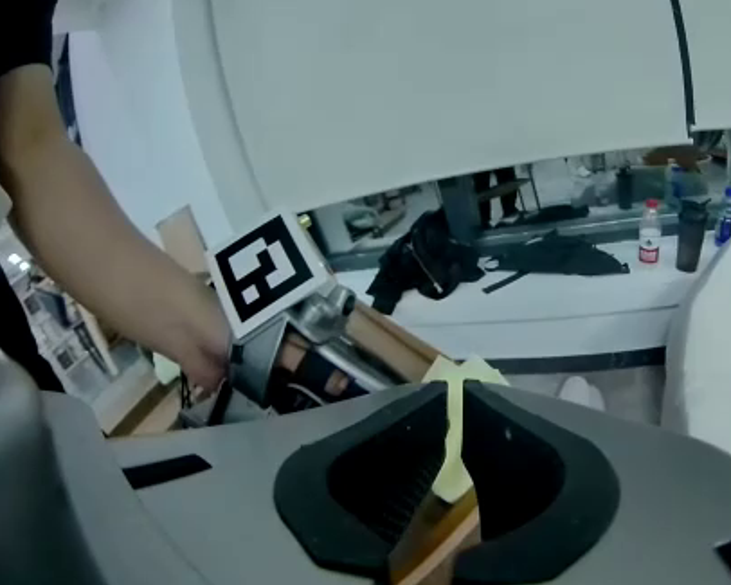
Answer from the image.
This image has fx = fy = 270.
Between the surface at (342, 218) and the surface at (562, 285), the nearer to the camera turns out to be the surface at (562, 285).
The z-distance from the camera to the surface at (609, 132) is 47.6 centimeters.
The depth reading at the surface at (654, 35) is 24.7 centimeters.
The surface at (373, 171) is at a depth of 94.5 centimeters.
